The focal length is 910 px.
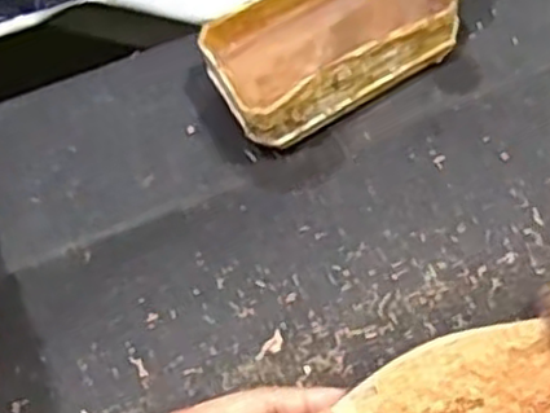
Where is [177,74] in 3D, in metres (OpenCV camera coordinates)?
(-0.051, -0.072, 0.519)

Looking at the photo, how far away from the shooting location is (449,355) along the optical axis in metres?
0.412

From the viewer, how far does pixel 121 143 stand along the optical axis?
0.505 meters

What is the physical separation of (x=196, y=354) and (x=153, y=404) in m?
0.033

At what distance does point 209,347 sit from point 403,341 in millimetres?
102

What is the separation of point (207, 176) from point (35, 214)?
0.090 m

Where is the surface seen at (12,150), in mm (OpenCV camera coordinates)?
(-138, -28, 515)

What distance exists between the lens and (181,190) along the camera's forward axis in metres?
0.486

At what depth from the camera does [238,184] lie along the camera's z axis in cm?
48.3

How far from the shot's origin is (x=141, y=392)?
0.479 m

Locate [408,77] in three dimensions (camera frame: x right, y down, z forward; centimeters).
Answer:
(7.1, -6.8, 48.4)

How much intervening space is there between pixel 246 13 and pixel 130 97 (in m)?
0.083

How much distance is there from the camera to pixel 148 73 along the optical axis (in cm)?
52.5

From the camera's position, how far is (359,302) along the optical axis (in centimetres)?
47.4

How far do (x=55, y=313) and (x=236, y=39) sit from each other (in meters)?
0.170

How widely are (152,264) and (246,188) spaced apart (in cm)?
6.3

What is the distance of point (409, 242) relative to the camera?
481mm

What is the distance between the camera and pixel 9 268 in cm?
48.3
